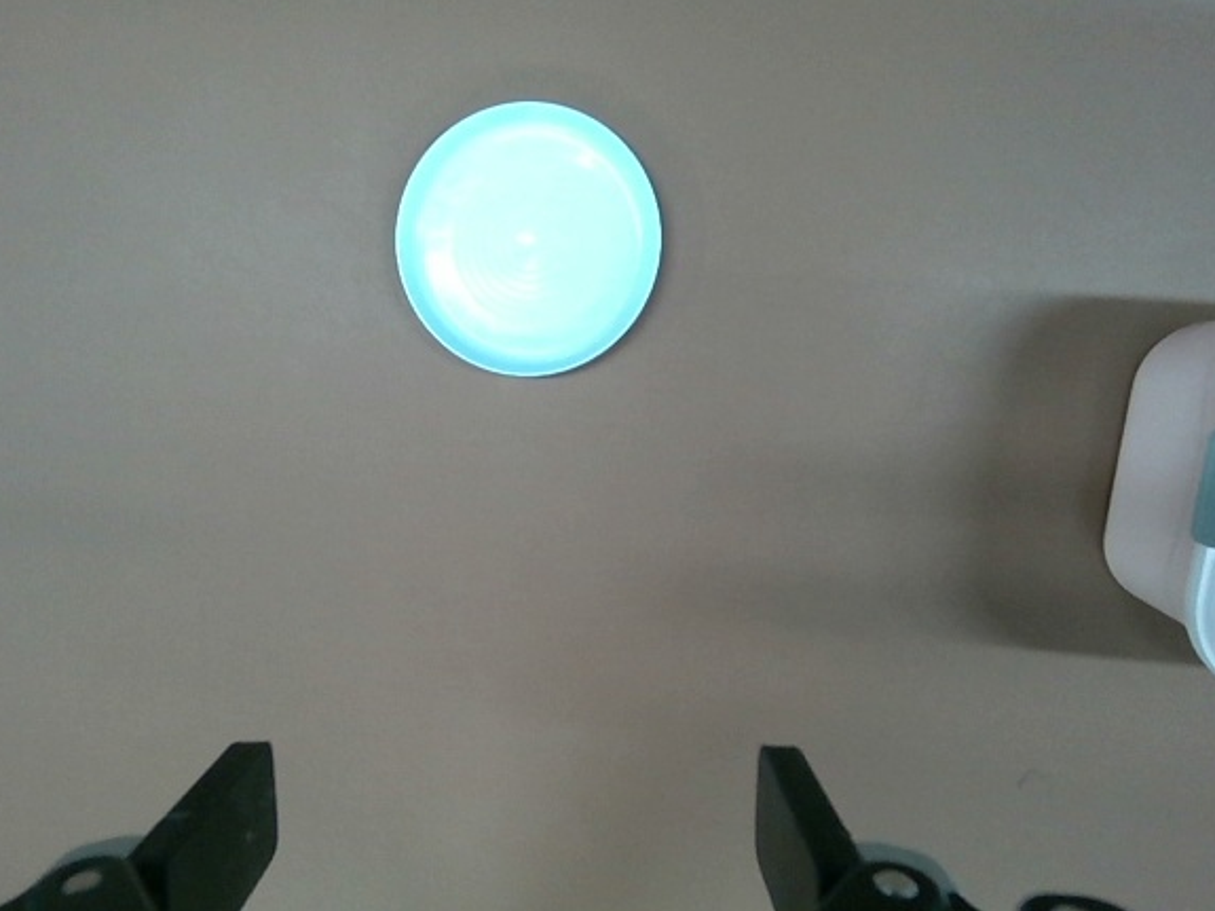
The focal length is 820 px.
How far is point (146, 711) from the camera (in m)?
0.661
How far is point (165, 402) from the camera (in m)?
0.619
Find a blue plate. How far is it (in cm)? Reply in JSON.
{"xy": [529, 235], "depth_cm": 57.6}
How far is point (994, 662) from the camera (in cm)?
60.8
